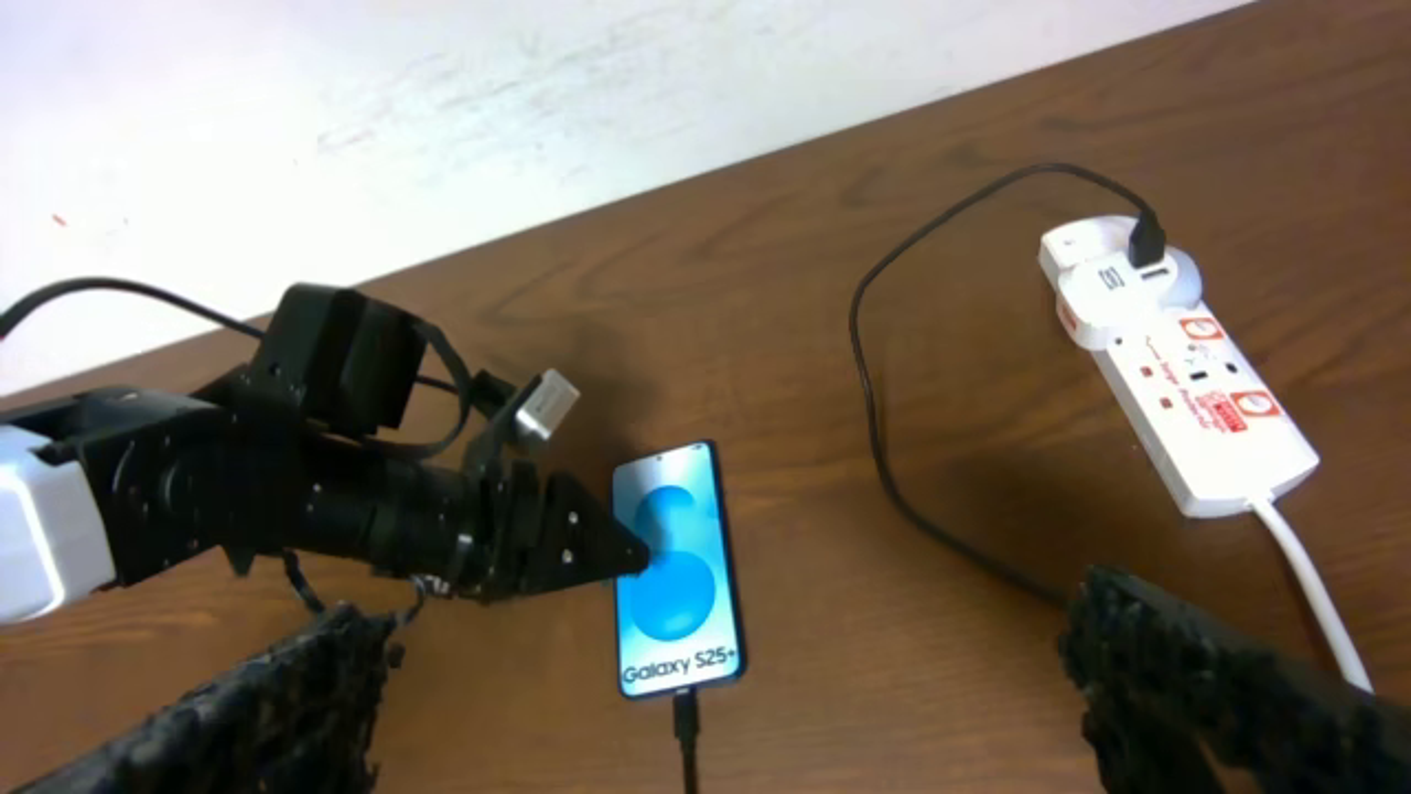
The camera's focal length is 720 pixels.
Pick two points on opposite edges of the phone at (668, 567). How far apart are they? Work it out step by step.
Actual size ≈ 15.1 cm
Opposite edges: (653, 454), (684, 684)
Size in pixels = √((684 - 653)² + (684 - 454)²) = 232 px
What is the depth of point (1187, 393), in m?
0.385
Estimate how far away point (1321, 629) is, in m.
0.327
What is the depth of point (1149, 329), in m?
0.399
